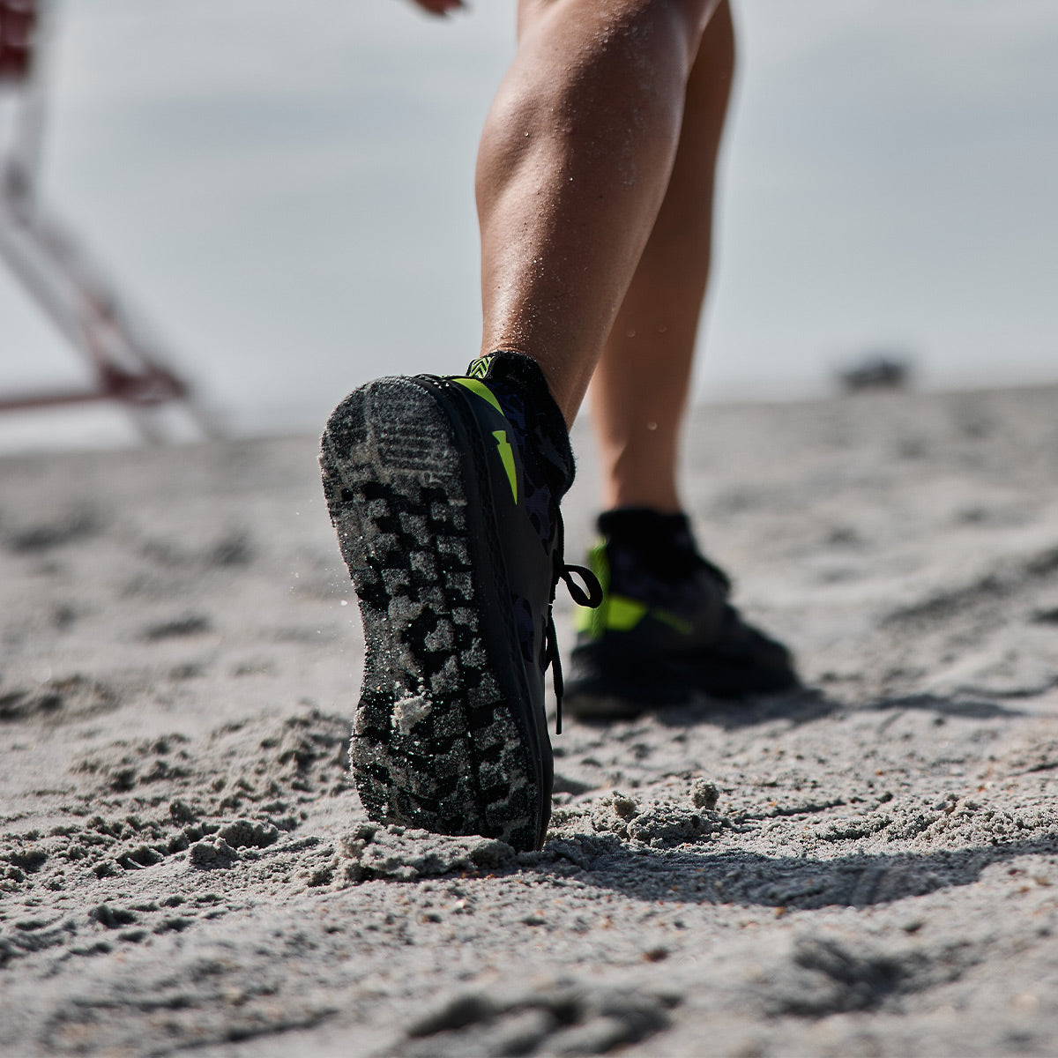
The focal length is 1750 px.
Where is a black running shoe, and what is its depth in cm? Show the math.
Location: (456, 589)
Edge pixels: (448, 377), (460, 830)
Size in the image = √((460 − 448)² + (830 − 377)²) = 453 px
Physical size ≈ 25.0 cm
Depth = focal length × physical size ÷ size in the image = 1750 × 25.0 ÷ 453 = 96.6 cm
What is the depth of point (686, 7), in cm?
109.4
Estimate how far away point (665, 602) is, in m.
1.379
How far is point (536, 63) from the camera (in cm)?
106.9
